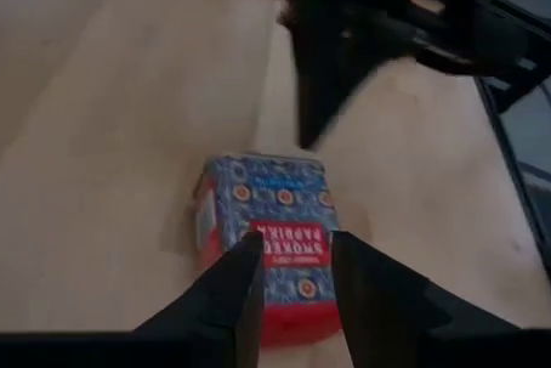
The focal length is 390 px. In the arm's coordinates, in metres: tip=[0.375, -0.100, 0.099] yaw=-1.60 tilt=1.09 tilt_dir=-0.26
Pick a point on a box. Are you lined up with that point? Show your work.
Box: at (267, 220)
Spot straight below the gripper: (204, 349)
Offset right in the image ≈ 0.011 m
Offset up in the image ≈ 0.042 m
Image right, in the arm's axes = (cos(yaw), sin(yaw)) = (cos(-1.60), sin(-1.60)) = (-0.029, -1.000)
Image up, in the arm's axes = (-sin(yaw), cos(yaw)) = (1.000, -0.029)
Move = offset right × image right + offset up × image up = 0.011 × (-0.029, -1.000) + 0.042 × (1.000, -0.029) = (0.042, -0.012) m
Target = tip + move = (0.375, -0.100) + (0.042, -0.012) = (0.417, -0.112) m
Distance to move = √(0.042² + (-0.012)²) = 0.044 m
Lined up (within 0.02 m)? 0.044 ≥ 0.02, so no
